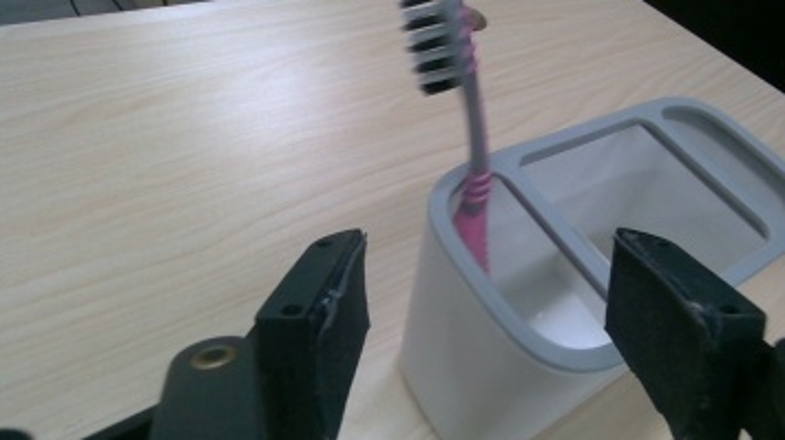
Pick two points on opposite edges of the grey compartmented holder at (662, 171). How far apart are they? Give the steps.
Real size ~ 17.7 cm
Edges: (402, 371), (736, 124)
Size in the image = sqrt((736 - 402)**2 + (371 - 124)**2) = 415 px
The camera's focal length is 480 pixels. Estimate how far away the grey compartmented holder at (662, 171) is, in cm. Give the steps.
Distance from the camera = focal length * real size / size in the image = 480 * 17.7 / 415 = 20.5 cm
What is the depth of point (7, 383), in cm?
19.5
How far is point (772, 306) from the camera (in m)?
0.299
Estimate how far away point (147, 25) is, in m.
0.350
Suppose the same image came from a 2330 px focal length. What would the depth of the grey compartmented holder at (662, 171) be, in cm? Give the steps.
Distance from the camera = focal length * real size / size in the image = 2330 * 17.7 / 415 = 99.4 cm
